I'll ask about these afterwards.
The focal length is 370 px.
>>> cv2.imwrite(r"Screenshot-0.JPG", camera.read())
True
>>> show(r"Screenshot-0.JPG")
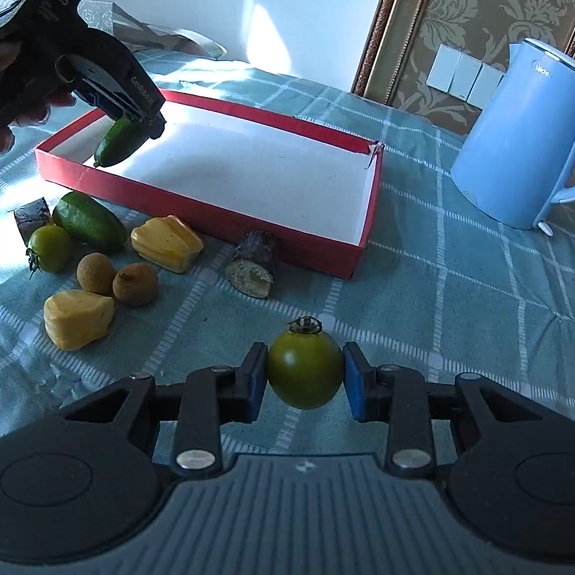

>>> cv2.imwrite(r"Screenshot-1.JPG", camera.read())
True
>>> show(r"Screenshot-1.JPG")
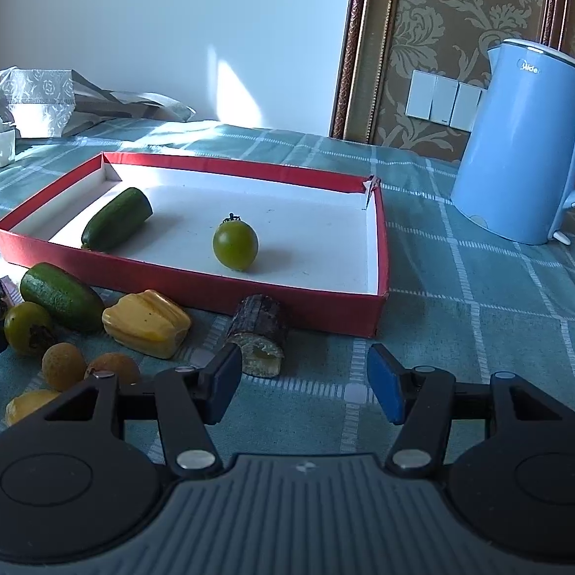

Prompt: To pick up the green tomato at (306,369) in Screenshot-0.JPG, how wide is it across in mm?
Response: 30 millimetres.

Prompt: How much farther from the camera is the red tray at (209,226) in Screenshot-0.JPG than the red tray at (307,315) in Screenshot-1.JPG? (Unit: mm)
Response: 54 millimetres.

